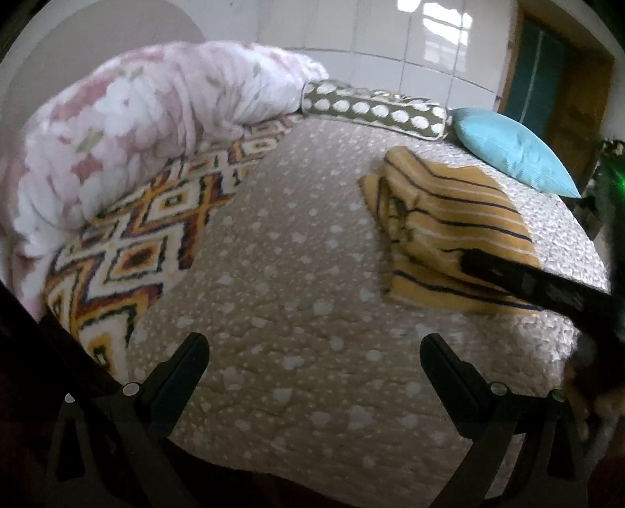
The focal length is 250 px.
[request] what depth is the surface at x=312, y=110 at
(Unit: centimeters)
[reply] 61.7 cm
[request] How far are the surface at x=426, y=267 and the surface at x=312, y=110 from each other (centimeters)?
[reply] 58.6 cm
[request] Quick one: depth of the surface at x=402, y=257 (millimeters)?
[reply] 223 mm
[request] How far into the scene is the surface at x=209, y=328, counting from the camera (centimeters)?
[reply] 18.5 cm
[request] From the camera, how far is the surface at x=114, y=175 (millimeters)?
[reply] 290 mm
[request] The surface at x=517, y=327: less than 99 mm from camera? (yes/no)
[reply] No
